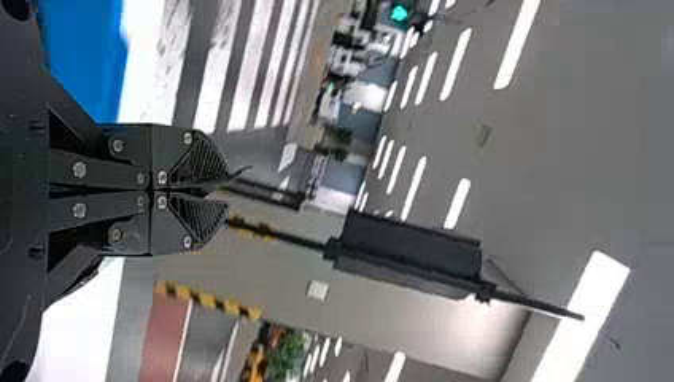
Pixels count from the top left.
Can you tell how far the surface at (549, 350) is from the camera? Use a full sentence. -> In camera coordinates, the surface at (549, 350) has a depth of 2.16 m.
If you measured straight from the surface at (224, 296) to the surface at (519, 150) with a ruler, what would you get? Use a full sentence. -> Measured point to point, the surface at (224, 296) and the surface at (519, 150) are 2.89 m apart.
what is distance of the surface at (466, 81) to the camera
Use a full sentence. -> The estimated depth of the surface at (466, 81) from the camera is 5.31 m.
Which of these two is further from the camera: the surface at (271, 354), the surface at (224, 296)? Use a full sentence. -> Of the pair the surface at (271, 354) and the surface at (224, 296), the one farther out is the surface at (271, 354).
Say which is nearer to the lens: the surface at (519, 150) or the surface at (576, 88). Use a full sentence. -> The surface at (519, 150) and the surface at (576, 88) differ in depth, and the closer of them is the surface at (576, 88).
